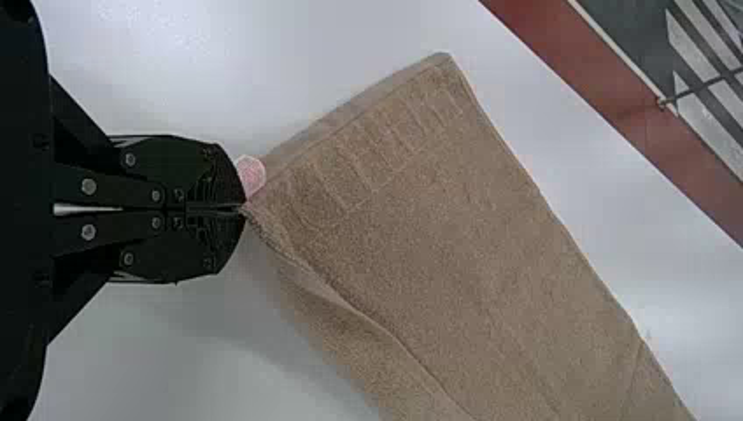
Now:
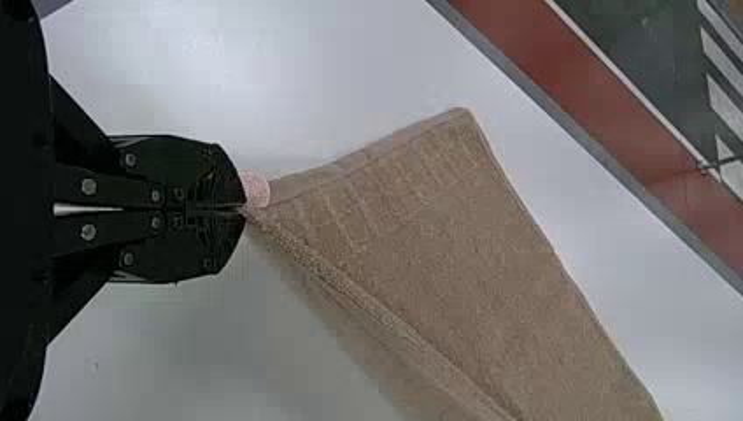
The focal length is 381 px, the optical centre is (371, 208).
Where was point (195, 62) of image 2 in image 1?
out of view
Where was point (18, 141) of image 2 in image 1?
on the gripper
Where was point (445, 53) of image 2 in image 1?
out of view
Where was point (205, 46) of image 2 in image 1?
out of view
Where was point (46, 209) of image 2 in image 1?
on the gripper
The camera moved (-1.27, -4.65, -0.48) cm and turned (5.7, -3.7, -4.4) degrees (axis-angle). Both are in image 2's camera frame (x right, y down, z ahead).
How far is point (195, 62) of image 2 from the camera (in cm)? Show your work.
Match in image 1: out of view, so can't triangulate
Depth ≈ 28.1 cm
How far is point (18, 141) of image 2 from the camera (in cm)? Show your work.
Match in image 1: it moves with the camera, so can't triangulate
Depth ≈ 9.4 cm
